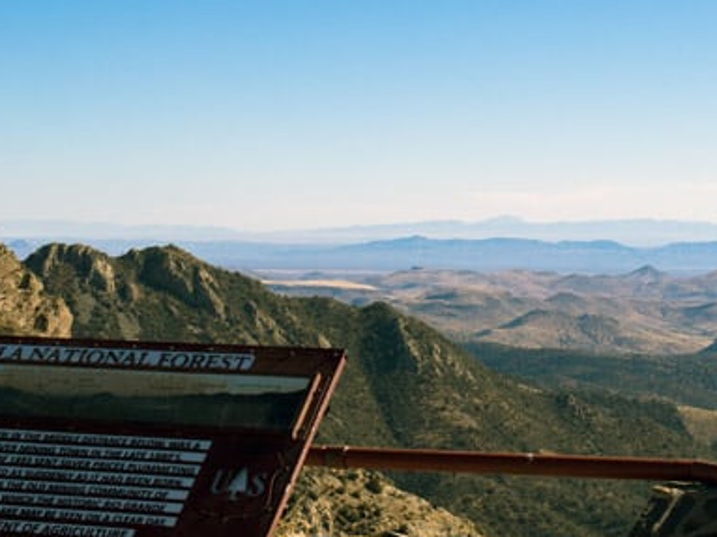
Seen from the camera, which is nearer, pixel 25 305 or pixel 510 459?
pixel 510 459

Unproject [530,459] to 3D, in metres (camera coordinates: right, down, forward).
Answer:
(1.15, 1.27, 7.33)

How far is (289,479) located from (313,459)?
1731 mm

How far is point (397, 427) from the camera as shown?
64.4 meters

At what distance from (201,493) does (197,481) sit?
78 millimetres

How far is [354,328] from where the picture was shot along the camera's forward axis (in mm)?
79848

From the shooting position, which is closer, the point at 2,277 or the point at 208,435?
the point at 208,435

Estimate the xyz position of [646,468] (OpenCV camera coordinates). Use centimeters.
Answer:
(191, 133, 722)

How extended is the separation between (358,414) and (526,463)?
55144 millimetres

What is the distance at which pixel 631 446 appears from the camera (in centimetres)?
7215

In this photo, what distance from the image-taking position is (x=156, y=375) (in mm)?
6628

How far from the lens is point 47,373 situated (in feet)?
22.6

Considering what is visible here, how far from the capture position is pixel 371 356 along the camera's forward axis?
74413 millimetres

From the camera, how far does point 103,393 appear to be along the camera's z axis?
6.68m

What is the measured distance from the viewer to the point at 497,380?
79.2m

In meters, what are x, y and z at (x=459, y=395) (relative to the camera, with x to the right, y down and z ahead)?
(6.57, 8.17, 70.92)

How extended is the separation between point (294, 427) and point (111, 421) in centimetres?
113

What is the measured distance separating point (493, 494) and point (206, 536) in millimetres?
49922

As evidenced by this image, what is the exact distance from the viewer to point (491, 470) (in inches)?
288

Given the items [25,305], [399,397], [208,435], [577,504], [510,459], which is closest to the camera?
[208,435]

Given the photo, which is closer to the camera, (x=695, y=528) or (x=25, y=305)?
(x=695, y=528)

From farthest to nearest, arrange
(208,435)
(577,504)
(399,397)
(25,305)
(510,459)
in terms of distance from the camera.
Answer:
(399,397) > (577,504) > (25,305) > (510,459) > (208,435)

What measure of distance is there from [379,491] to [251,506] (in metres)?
28.3
